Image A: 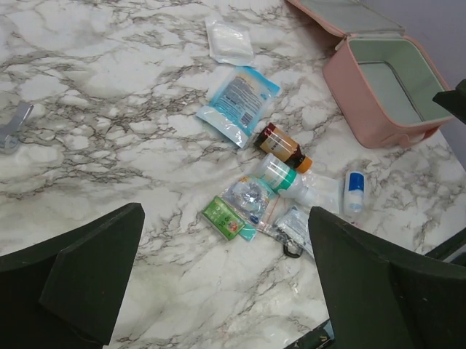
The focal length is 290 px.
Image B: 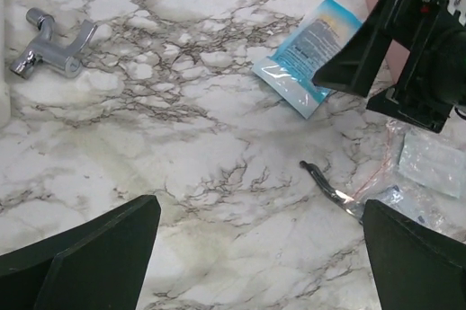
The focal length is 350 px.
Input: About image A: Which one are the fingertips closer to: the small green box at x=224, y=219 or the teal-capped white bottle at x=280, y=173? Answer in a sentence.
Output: Pretty sure it's the small green box.
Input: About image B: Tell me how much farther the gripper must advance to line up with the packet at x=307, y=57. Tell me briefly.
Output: 31.5 cm.
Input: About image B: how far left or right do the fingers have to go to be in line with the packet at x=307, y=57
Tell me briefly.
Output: 5.3 cm to the right, roughly.
